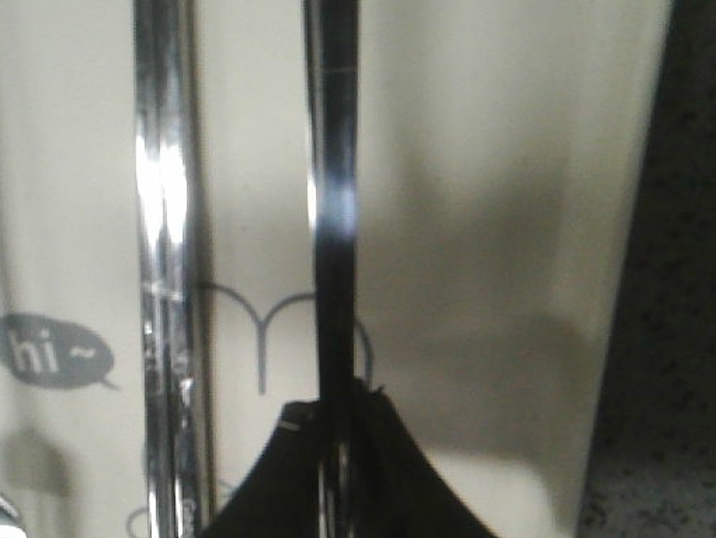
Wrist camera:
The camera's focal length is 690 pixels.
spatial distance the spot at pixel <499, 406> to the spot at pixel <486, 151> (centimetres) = 5
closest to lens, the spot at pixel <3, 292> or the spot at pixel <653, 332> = spot at pixel <653, 332>
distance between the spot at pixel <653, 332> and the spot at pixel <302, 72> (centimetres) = 8
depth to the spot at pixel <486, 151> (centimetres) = 12
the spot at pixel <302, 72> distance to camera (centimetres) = 12
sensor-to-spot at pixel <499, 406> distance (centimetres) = 14
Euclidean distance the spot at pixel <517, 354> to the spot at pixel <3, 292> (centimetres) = 11
